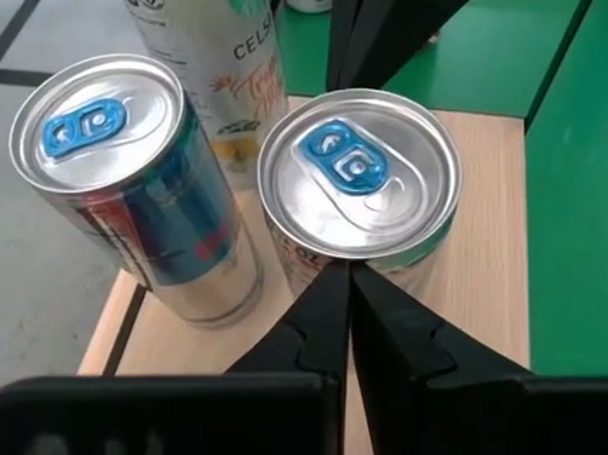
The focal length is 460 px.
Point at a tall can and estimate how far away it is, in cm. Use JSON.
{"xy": [110, 149], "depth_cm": 13.0}
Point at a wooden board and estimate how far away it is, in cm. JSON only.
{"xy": [475, 290], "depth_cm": 23.5}
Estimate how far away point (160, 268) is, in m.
0.167
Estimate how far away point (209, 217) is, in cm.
16.0
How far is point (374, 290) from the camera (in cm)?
8.8
